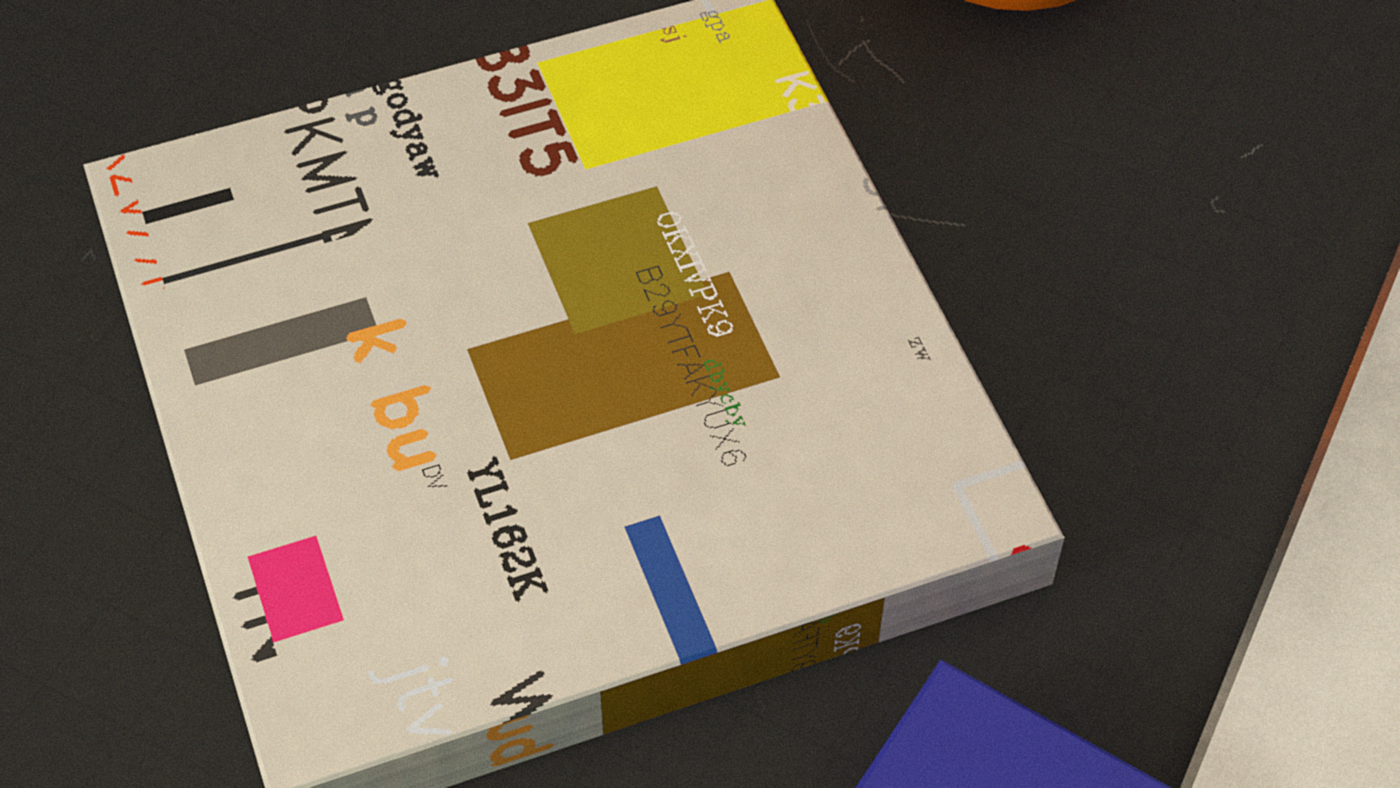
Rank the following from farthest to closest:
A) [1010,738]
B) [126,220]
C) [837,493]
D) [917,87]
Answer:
[917,87]
[126,220]
[837,493]
[1010,738]

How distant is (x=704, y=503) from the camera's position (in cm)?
46.9

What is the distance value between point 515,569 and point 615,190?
0.099 meters

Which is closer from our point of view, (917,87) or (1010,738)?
(1010,738)

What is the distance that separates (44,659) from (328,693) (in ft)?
0.222

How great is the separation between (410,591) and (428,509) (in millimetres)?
19

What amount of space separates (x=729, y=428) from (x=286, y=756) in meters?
0.112

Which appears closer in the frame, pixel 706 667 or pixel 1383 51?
pixel 706 667

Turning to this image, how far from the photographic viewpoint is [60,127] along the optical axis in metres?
0.552

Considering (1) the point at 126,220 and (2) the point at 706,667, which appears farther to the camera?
(1) the point at 126,220

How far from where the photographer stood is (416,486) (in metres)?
0.471

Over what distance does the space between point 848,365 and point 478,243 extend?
0.086 meters

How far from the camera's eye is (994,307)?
1.715 ft

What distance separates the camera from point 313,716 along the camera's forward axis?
441 mm

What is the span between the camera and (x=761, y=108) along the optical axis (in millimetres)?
529

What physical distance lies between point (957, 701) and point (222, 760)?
0.145 metres

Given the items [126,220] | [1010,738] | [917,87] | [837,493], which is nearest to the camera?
[1010,738]

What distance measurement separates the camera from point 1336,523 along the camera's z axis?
1.563 feet

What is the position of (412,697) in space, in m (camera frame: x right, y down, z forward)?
(-0.055, 0.058, 0.444)

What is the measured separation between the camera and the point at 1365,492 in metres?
0.481

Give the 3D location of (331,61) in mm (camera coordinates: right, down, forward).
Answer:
(-90, -81, 565)

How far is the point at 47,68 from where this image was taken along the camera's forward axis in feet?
1.847

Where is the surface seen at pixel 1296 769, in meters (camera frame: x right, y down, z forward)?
(0.115, 0.072, 0.445)
